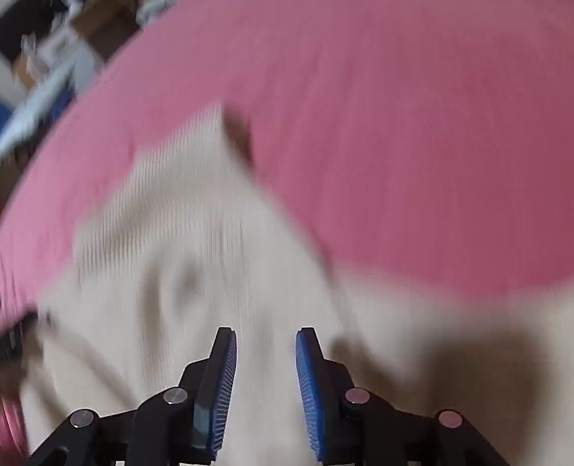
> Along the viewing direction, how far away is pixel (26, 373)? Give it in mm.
215
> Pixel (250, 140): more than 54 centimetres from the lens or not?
no
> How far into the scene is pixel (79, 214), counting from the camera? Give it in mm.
371
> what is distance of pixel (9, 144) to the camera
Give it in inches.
31.5
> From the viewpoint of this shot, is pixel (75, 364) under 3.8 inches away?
no
